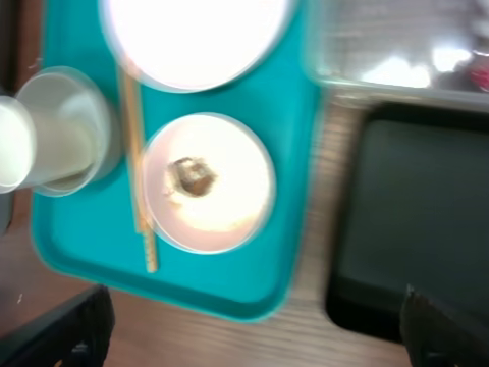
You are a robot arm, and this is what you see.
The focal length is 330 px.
Would pushing the wooden chopstick at 132,115 toward the gripper mean moving it leftward in the camera's view? -> no
Of the gripper's left or right sides in the wrist camera view, which one has the wooden chopstick at 132,115? -> left
